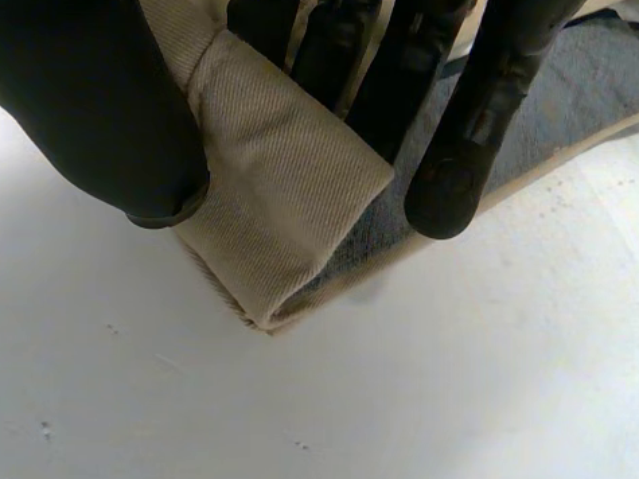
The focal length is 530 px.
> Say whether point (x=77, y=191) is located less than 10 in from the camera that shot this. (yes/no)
Yes
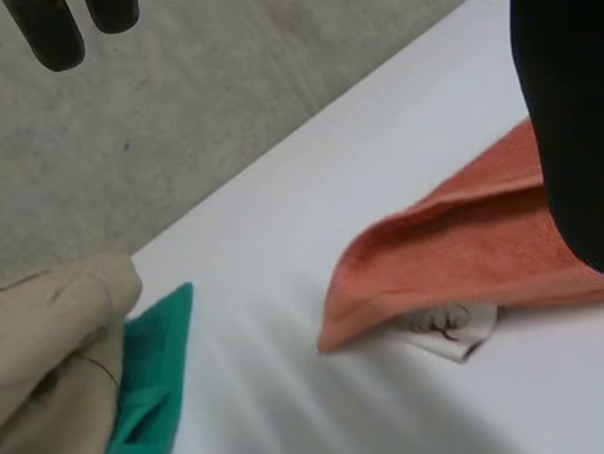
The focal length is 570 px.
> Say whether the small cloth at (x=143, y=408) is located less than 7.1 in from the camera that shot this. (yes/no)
No
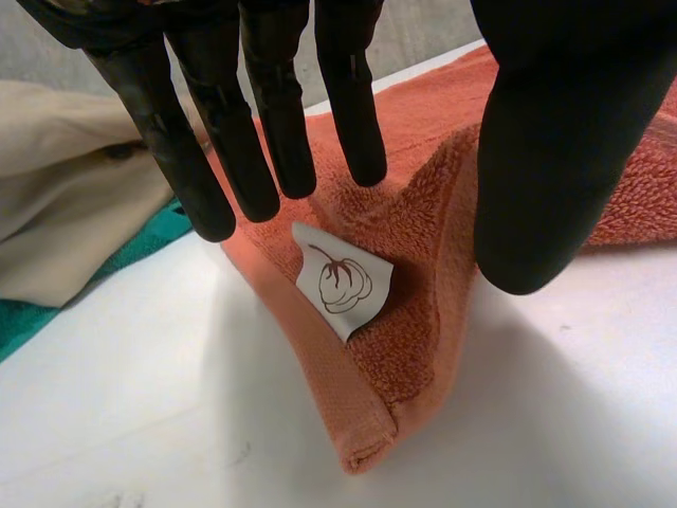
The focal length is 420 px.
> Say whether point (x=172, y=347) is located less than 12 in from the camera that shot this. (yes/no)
Yes
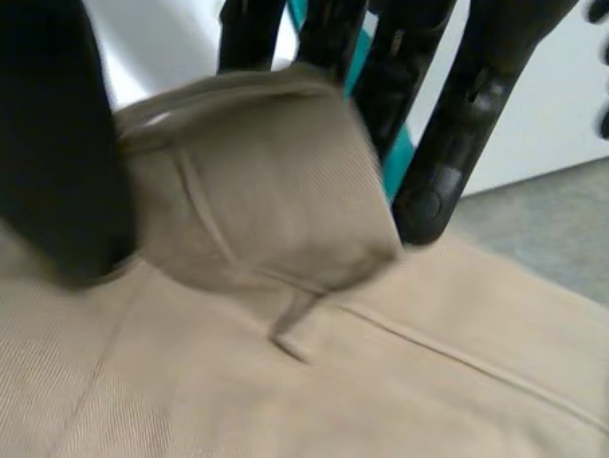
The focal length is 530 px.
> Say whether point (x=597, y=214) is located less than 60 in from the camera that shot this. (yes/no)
Yes
